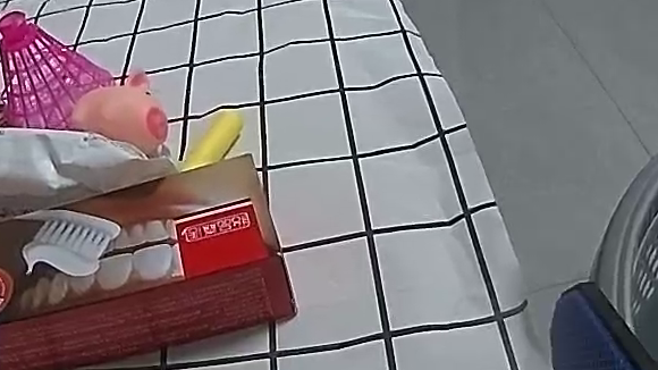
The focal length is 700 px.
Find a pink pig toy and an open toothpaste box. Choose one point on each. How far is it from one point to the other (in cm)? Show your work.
Pink pig toy: pixel (132, 112), depth ≈ 30.8 cm
Open toothpaste box: pixel (30, 295), depth ≈ 21.6 cm
Offset in the image plane ≈ 6.3 cm
Depth offset = 30.8 − 21.6 = 9.2 cm
Distance = √(offset in the image plane² + depth offset²) = √(6.3² + 9.2²) = 11.2 cm
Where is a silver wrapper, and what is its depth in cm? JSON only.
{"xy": [39, 159], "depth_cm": 25.3}
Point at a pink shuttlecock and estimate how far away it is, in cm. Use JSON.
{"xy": [39, 66], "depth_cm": 32.9}
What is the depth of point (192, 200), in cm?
23.9
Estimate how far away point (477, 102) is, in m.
1.45
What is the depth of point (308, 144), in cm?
31.1
